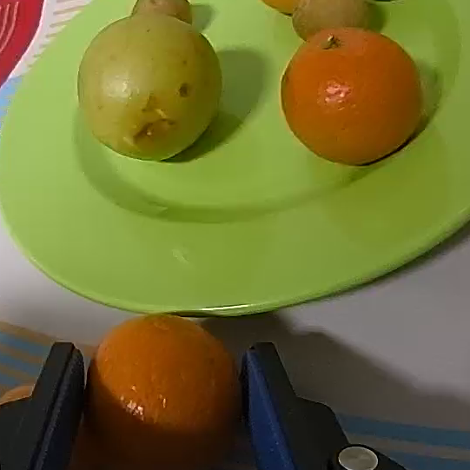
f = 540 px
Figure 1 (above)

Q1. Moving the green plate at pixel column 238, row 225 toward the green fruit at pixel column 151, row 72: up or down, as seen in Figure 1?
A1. up

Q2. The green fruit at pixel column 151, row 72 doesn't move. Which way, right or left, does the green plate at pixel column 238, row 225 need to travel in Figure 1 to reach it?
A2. left

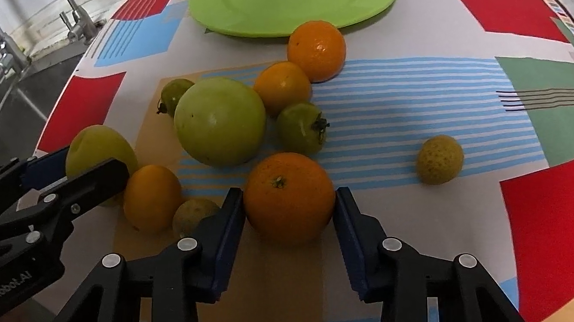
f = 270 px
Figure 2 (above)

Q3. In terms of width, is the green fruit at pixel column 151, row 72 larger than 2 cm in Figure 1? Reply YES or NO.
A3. YES.

